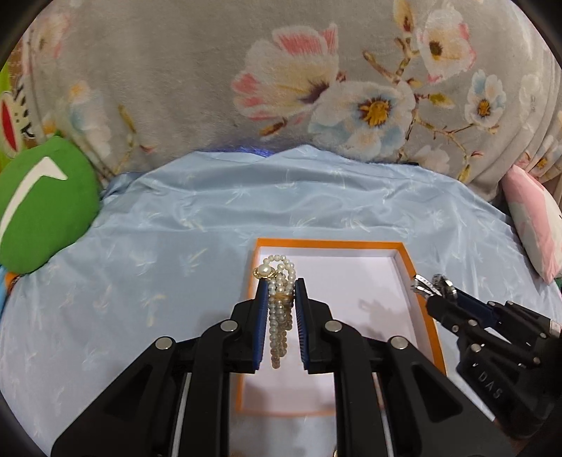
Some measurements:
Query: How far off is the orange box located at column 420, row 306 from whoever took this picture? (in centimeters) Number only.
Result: 21.2
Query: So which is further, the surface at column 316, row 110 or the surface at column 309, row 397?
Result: surface at column 316, row 110
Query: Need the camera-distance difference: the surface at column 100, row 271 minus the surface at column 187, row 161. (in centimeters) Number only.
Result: -11.9
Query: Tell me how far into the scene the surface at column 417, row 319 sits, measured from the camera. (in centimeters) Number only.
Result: 20.9
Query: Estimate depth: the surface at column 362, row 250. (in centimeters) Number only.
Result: 28.6
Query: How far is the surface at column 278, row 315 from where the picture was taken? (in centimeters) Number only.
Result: 11.4
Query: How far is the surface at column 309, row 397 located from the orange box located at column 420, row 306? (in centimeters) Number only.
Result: 16.6
